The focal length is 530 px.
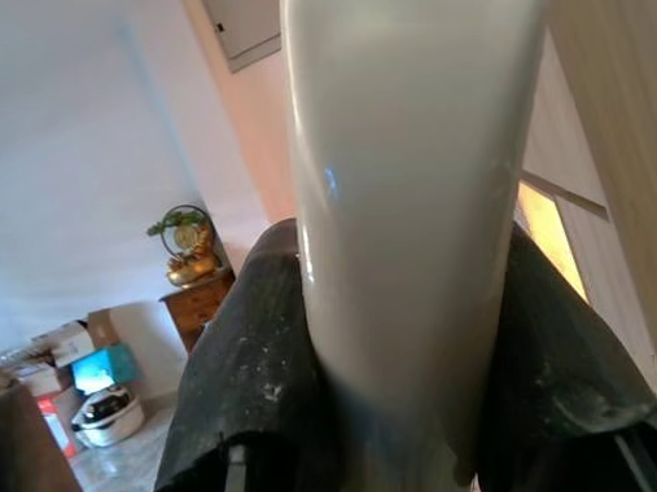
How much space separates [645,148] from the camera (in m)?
0.749

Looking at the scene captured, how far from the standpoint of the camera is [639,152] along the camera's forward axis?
752mm

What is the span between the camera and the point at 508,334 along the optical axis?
0.061 metres

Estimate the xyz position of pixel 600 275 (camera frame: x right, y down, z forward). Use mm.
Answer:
(525, 56, 1017)

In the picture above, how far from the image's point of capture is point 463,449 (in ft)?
0.210

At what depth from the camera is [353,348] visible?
0.057 metres

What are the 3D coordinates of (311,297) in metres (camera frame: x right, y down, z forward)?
(-0.002, 0.006, 0.058)

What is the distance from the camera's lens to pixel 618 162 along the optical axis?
76.0cm

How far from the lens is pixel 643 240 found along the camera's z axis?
77.9 centimetres

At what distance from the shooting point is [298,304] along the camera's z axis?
0.062 m

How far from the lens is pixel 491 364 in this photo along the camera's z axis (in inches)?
2.42
